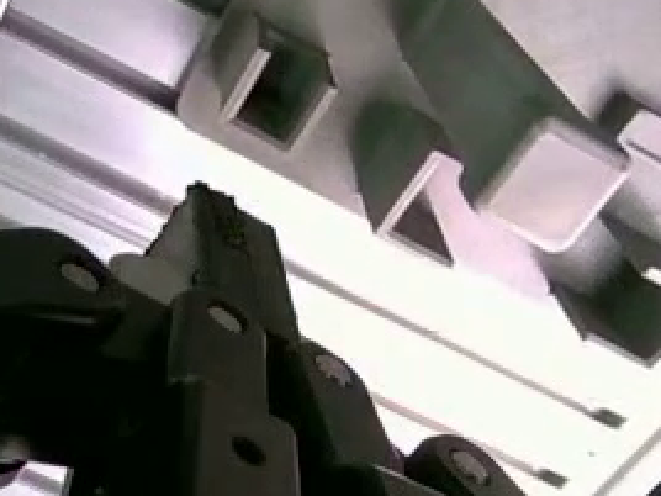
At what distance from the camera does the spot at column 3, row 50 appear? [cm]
35.3 cm
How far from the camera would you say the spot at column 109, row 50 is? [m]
0.359 m
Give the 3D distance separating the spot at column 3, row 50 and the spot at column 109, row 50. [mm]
40 mm
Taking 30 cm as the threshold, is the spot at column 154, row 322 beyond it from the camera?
no
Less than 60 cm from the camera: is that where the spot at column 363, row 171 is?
yes
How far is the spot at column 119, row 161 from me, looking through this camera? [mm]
379 mm
